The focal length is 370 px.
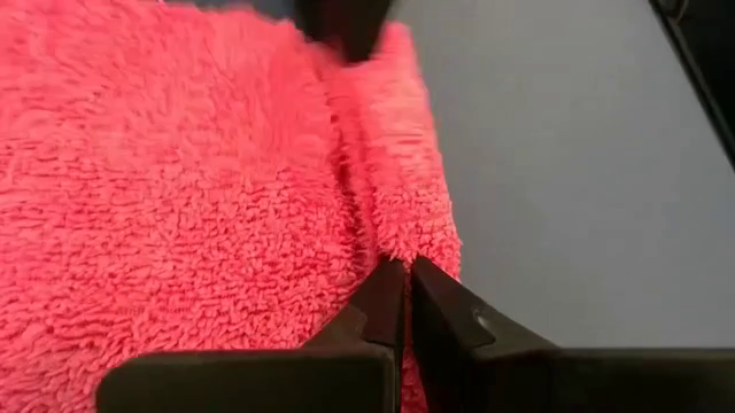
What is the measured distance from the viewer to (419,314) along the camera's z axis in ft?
0.28

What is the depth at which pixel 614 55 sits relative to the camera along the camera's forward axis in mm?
255

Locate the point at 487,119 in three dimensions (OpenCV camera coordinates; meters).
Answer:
(0.062, -0.048, 0.197)

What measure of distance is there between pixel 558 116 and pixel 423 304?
188 millimetres

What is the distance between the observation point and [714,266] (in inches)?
9.23

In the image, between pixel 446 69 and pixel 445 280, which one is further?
pixel 446 69

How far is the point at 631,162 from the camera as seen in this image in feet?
0.76

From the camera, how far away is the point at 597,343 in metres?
0.18

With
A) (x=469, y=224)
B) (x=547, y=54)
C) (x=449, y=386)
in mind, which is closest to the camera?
(x=449, y=386)

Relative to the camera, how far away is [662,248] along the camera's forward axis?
0.724 feet

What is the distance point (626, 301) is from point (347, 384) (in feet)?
0.70

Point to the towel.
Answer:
[173, 172]

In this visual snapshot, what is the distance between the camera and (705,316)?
21.7cm

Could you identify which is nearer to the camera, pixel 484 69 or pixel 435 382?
pixel 435 382

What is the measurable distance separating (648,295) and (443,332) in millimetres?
196

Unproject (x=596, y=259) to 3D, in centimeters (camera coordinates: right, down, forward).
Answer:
(12.0, 2.6, 19.7)

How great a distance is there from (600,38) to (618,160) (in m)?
0.09

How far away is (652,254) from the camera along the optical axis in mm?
216
